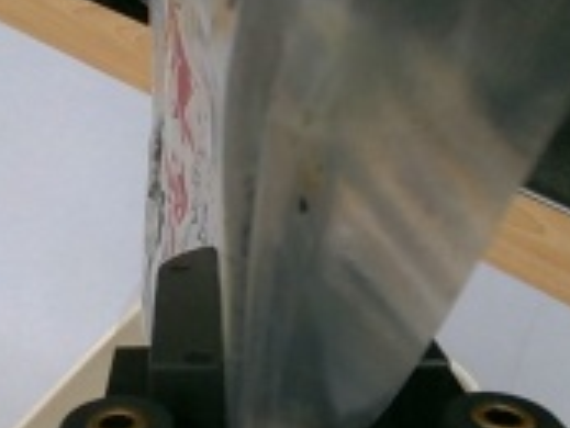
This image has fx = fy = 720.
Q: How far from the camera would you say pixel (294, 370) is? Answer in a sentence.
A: Pixel (294, 370) appears at a camera distance of 73 mm.
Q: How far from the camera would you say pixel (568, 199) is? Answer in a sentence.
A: Pixel (568, 199) appears at a camera distance of 1363 mm.
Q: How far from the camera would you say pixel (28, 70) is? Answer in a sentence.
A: Pixel (28, 70) appears at a camera distance of 470 mm.
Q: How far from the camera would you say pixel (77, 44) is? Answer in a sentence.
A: Pixel (77, 44) appears at a camera distance of 505 mm.
